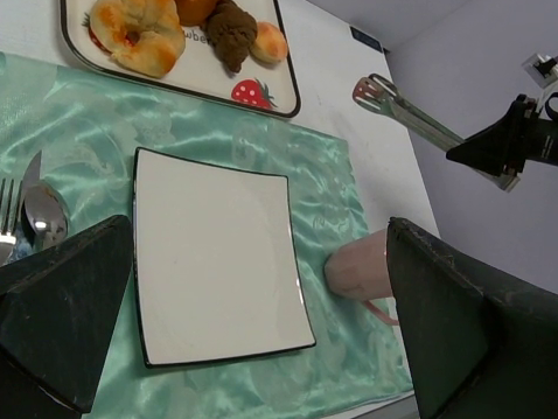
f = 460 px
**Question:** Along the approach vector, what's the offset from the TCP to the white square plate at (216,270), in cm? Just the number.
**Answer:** 15.0

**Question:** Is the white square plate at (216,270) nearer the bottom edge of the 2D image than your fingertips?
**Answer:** yes

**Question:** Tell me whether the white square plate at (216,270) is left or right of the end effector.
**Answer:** left

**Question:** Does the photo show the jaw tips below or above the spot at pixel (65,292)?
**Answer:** above

